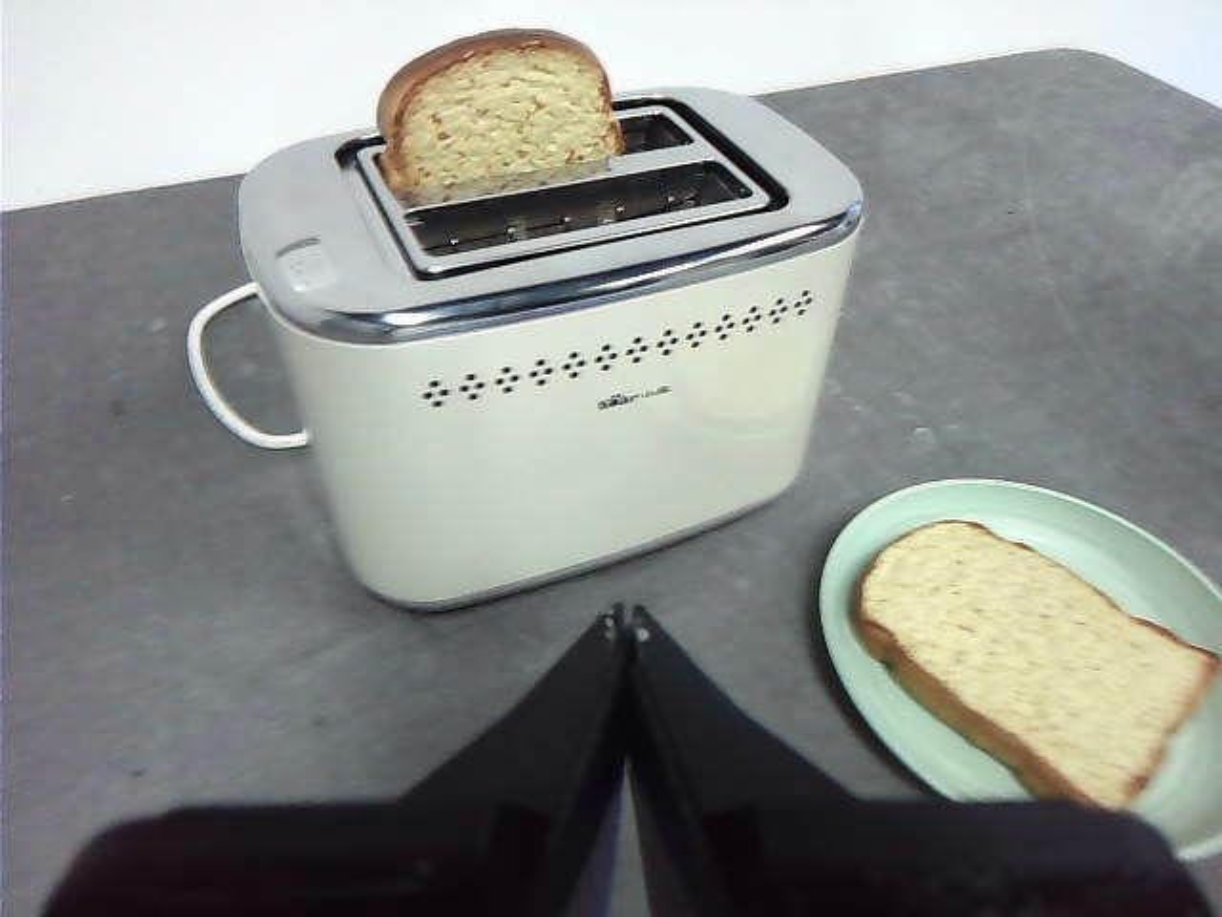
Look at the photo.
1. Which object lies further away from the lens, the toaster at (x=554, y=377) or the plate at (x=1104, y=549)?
the plate
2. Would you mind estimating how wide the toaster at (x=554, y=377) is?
18.0 cm
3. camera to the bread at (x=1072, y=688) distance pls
38.7 cm
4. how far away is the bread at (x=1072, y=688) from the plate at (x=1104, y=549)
10.5 cm
